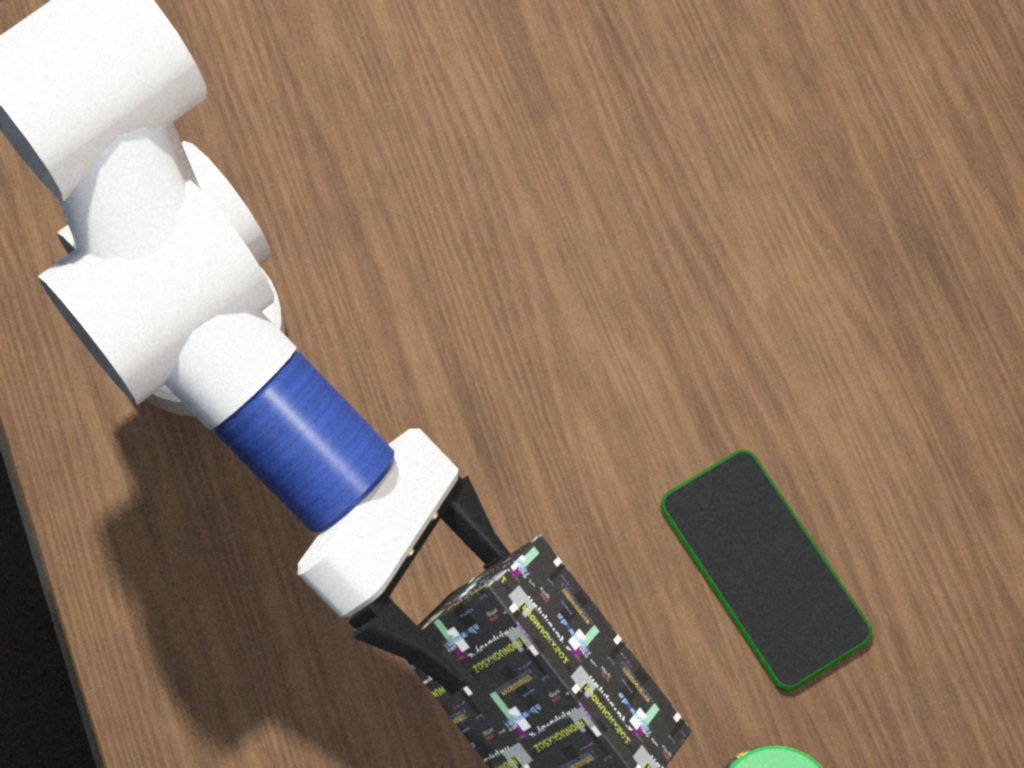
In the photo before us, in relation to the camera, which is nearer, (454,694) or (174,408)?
(454,694)

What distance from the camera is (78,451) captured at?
1300 millimetres

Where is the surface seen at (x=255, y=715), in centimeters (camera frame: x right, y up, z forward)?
(-15.4, -19.9, 124.7)

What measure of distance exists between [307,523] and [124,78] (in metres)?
0.246

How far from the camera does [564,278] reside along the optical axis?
4.395 feet

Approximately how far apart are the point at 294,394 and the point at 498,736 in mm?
215

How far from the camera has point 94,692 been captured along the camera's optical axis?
1.251 metres

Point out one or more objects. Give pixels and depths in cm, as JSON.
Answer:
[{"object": "phone", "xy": [765, 570], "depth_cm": 126.9}]

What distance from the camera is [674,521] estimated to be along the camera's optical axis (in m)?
1.279

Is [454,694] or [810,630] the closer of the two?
[454,694]

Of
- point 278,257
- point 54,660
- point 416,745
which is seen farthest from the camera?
point 54,660

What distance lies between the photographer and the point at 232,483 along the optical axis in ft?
4.245

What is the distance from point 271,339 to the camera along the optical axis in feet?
3.476

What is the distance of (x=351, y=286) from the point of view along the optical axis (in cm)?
133.7

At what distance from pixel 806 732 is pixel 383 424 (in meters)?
0.321

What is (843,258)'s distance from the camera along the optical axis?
1.345 m

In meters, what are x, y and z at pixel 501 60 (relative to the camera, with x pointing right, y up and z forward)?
(-0.007, 0.216, 1.390)

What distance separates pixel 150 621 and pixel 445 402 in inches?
8.93
